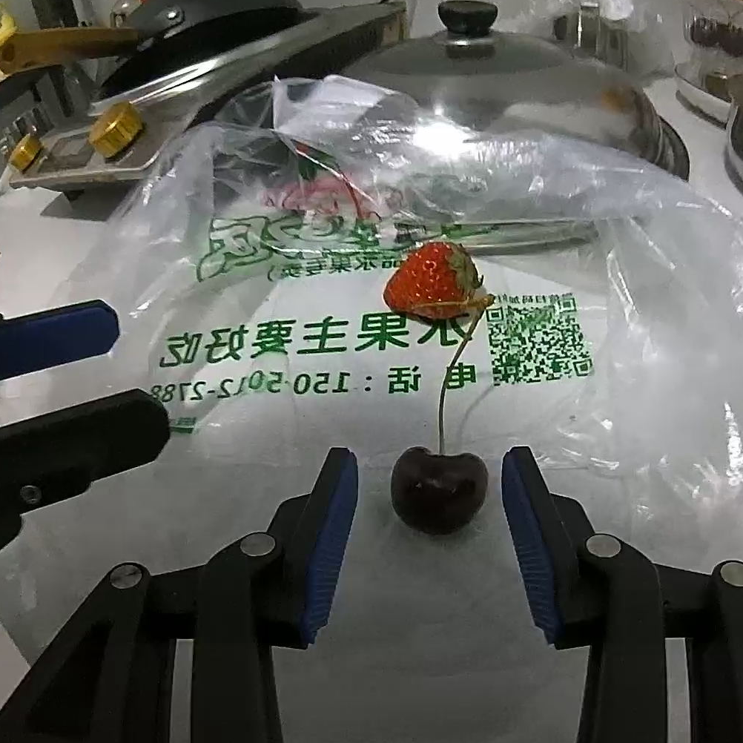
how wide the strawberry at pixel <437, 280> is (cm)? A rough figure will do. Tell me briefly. Somewhere near 4 cm.
